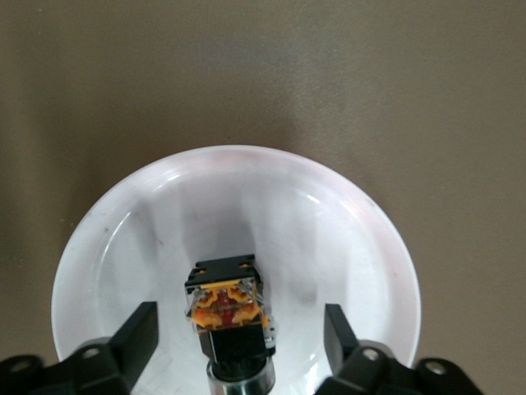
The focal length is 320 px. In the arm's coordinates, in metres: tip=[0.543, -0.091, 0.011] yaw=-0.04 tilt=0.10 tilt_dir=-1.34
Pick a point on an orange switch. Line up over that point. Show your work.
Orange switch: at (231, 318)
Where the gripper would land: (244, 314)
Error right in the image ≈ -0.005 m
Error up in the image ≈ 0.009 m
Image right, in the arm's axes = (cos(yaw), sin(yaw)) = (cos(-0.04), sin(-0.04)) = (0.999, -0.040)
Image up, in the arm's axes = (-sin(yaw), cos(yaw)) = (0.040, 0.999)
Move = error right × image right + error up × image up = -0.005 × (0.999, -0.040) + 0.009 × (0.040, 0.999) = (-0.005, 0.009) m
New position = tip + move = (0.543, -0.091) + (-0.005, 0.009) = (0.538, -0.082) m
Length of the move = √((-0.005)² + 0.009²) = 0.010 m
Lined up already (within 0.02 m)? 0.010 < 0.02, so yes
